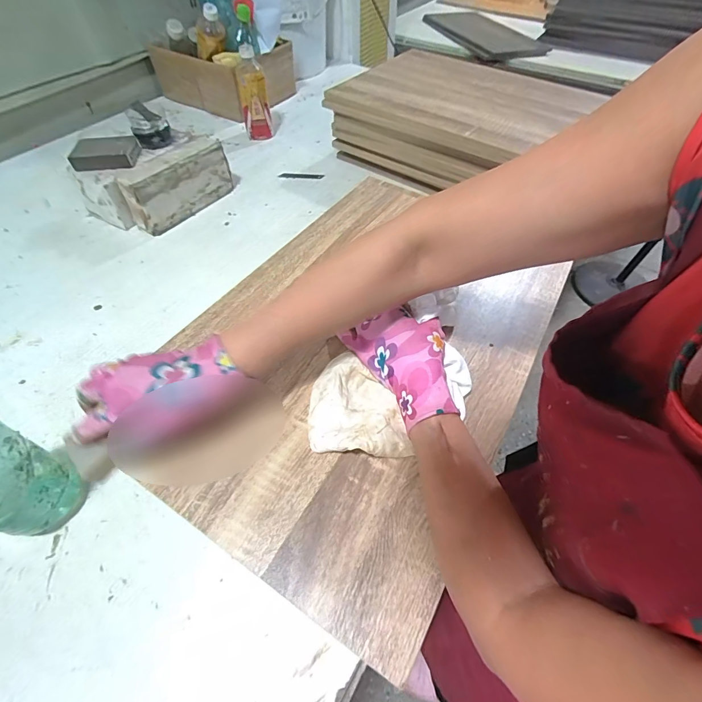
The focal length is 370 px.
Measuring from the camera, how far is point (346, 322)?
0.34 metres

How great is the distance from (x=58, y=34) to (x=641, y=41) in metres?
2.14

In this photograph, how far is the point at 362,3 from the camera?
4.071 feet

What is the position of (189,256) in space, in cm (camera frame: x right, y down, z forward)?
(-29.5, -17.2, 67.9)

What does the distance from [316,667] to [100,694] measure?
0.19m

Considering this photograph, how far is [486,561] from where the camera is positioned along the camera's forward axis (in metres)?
0.26

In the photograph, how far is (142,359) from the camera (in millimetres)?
338

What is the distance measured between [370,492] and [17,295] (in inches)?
26.04

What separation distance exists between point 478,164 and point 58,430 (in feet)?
2.58

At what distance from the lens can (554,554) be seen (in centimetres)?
26.1

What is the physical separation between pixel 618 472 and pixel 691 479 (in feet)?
0.13

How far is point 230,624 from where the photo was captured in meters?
0.36

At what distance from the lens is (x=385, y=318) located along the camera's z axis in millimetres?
390

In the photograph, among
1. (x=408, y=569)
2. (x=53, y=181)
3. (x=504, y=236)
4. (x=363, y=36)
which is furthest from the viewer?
(x=363, y=36)

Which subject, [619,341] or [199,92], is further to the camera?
[199,92]

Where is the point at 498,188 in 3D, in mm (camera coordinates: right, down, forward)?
(100, -110, 252)

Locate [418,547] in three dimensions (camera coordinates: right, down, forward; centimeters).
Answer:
(5.8, 16.7, 31.6)

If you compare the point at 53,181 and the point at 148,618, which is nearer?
the point at 148,618

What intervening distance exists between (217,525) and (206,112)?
1.15m

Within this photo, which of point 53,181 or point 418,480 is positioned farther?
point 53,181

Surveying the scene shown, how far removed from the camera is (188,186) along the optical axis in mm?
718

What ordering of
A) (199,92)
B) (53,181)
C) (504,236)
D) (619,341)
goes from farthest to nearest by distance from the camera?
(199,92), (53,181), (504,236), (619,341)

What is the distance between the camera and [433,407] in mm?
337
